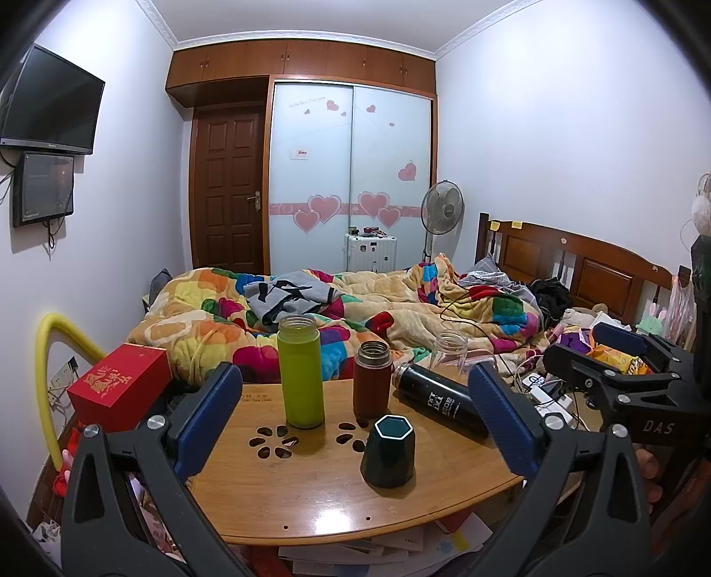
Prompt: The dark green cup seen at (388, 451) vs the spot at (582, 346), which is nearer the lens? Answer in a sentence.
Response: Between the dark green cup seen at (388, 451) and the spot at (582, 346), the one closer to the camera is the dark green cup seen at (388, 451).

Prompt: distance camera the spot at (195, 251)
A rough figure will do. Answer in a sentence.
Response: The spot at (195, 251) lies at roughly 2.7 m from the camera.

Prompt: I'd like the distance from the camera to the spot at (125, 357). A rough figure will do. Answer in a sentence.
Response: Seen from the camera, the spot at (125, 357) lies at a depth of 0.5 m.

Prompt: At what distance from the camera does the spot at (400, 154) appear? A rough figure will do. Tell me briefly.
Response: The spot at (400, 154) is at a depth of 2.3 m.

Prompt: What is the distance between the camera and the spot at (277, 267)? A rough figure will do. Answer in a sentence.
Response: In camera coordinates, the spot at (277, 267) has a depth of 2.4 m.

